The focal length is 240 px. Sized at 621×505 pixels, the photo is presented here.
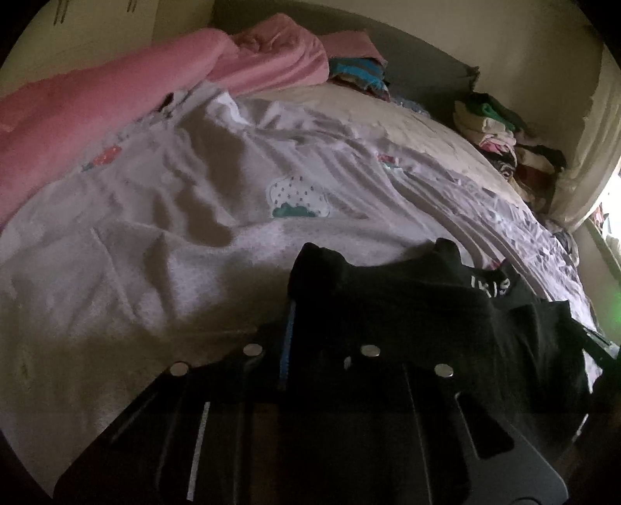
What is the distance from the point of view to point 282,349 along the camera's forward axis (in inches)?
3.26

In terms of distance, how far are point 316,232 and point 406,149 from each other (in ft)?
1.215

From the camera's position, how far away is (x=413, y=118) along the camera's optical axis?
39.49 inches

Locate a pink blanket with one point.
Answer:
(96, 113)

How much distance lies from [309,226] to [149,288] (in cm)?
12.3

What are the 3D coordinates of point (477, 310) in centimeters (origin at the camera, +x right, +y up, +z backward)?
(12.2, -4.6, -13.9)

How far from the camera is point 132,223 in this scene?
13.5 centimetres

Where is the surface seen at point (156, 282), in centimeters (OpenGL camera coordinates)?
(-9.1, -2.1, -12.0)

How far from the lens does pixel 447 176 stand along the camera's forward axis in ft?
1.384

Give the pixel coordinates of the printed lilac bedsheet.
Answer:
(175, 241)

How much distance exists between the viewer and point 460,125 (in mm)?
1321

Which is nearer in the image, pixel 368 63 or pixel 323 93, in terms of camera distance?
pixel 323 93

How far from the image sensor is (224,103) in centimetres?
32.0

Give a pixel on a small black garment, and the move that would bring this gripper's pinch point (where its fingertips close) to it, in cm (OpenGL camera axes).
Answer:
(407, 310), offset (6.0, -0.4, -0.6)

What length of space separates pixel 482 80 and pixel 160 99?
2304 millimetres

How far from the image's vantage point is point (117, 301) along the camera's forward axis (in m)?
0.107

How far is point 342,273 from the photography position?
0.131 meters

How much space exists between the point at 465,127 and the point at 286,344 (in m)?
1.831

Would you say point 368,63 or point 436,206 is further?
point 368,63
